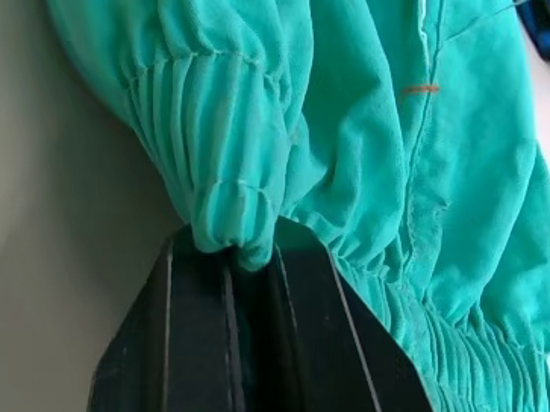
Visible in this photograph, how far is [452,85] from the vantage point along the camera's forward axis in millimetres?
184

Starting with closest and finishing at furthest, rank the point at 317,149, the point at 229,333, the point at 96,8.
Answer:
1. the point at 229,333
2. the point at 96,8
3. the point at 317,149

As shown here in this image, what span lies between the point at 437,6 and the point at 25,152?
13.3cm

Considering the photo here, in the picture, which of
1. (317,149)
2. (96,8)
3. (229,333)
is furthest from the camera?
(317,149)

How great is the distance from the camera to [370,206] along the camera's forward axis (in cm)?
13.1

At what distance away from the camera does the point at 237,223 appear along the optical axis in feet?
0.228

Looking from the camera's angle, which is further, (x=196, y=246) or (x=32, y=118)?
(x=32, y=118)

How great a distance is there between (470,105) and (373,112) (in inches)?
2.58

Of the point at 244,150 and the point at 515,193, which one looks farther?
the point at 515,193

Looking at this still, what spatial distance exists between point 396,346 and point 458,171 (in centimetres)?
12.1

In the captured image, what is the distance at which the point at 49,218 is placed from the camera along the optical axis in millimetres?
99

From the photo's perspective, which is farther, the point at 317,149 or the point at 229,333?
the point at 317,149

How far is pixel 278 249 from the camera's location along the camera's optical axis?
7.2cm

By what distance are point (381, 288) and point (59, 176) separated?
0.075 m

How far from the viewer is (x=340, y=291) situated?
7.0 cm

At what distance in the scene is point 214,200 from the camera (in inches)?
2.79

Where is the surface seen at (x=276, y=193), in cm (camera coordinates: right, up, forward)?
(0.0, 0.2, 7.6)

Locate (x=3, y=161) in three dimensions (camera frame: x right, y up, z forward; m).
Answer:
(-0.046, 0.008, 0.097)

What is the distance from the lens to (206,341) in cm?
6.2

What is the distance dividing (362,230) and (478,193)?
0.207 feet

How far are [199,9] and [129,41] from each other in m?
0.012

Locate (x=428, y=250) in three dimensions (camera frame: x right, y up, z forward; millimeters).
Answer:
(40, -12, 163)

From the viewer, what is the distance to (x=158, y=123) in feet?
0.265
